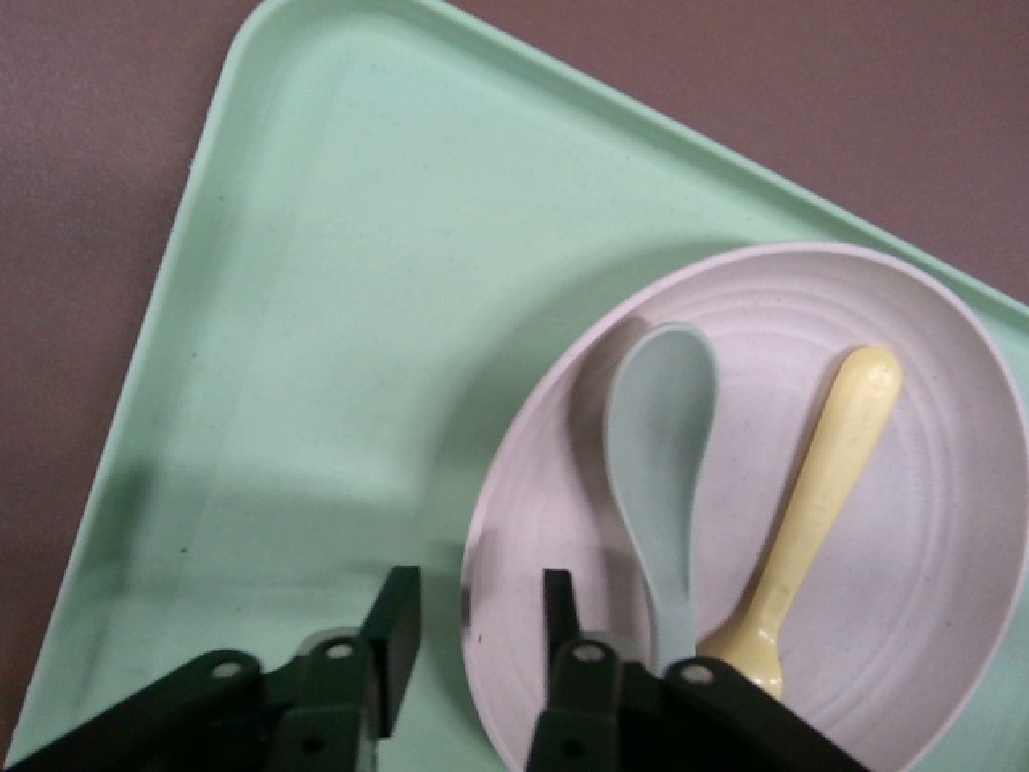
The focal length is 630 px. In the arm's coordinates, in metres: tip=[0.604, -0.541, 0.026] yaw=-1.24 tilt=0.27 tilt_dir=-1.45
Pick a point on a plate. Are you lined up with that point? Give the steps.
Plate: at (897, 618)
Spot straight below the gripper: (475, 616)
Offset right in the image ≈ 0.149 m
Offset up in the image ≈ -0.026 m
Image right, in the arm's axes = (cos(yaw), sin(yaw)) = (cos(-1.24), sin(-1.24)) = (0.325, -0.946)
Image up, in the arm's axes = (-sin(yaw), cos(yaw)) = (0.946, 0.325)
Move = offset right * image right + offset up * image up = 0.149 * (0.325, -0.946) + (-0.026) * (0.946, 0.325) = (0.024, -0.149) m
Target = tip + move = (0.604, -0.541) + (0.024, -0.149) = (0.628, -0.690) m
Length of the move = sqrt(0.024^2 + (-0.149)^2) = 0.151 m
Lined up (within 0.02 m)? 0.151 >= 0.02, so no
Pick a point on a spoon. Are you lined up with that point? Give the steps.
Spoon: at (862, 394)
Spot straight below the gripper: (475, 616)
Offset right in the image ≈ 0.123 m
Offset up in the image ≈ 0.055 m
Image right, in the arm's axes = (cos(yaw), sin(yaw)) = (cos(-1.24), sin(-1.24)) = (0.325, -0.946)
Image up, in the arm's axes = (-sin(yaw), cos(yaw)) = (0.946, 0.325)
Move = offset right * image right + offset up * image up = 0.123 * (0.325, -0.946) + 0.055 * (0.946, 0.325) = (0.092, -0.098) m
Target = tip + move = (0.604, -0.541) + (0.092, -0.098) = (0.696, -0.639) m
Length of the move = sqrt(0.092^2 + (-0.098)^2) = 0.134 m
Lined up (within 0.02 m)? 0.134 >= 0.02, so no
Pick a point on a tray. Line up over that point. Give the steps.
Tray: at (420, 201)
Spot straight below the gripper: (475, 616)
Offset right in the image ≈ -0.008 m
Offset up in the image ≈ 0.112 m
Image right, in the arm's axes = (cos(yaw), sin(yaw)) = (cos(-1.24), sin(-1.24)) = (0.325, -0.946)
Image up, in the arm's axes = (-sin(yaw), cos(yaw)) = (0.946, 0.325)
Move = offset right * image right + offset up * image up = -0.008 * (0.325, -0.946) + 0.112 * (0.946, 0.325) = (0.103, 0.044) m
Target = tip + move = (0.604, -0.541) + (0.103, 0.044) = (0.707, -0.497) m
Length of the move = sqrt(0.103^2 + 0.044^2) = 0.112 m
Lined up already (within 0.02 m)? 0.112 >= 0.02, so no
